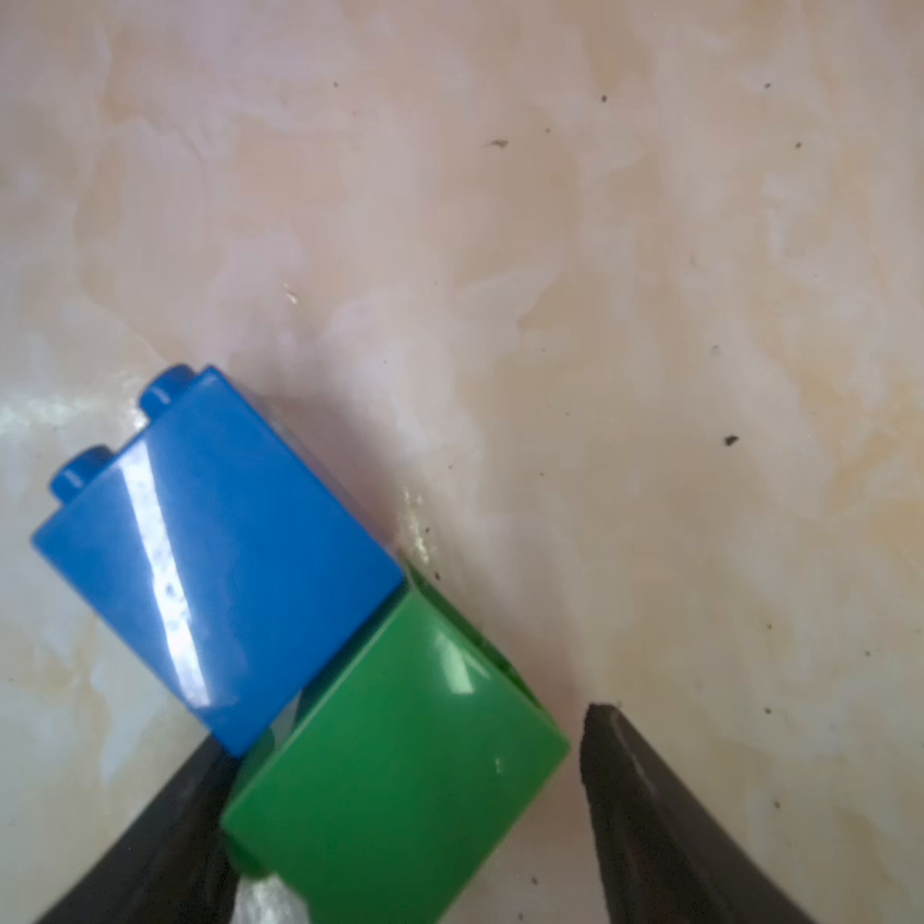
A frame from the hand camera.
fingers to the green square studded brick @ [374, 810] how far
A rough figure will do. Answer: 27 millimetres
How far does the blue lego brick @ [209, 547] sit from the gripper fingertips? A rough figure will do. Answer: 54 millimetres
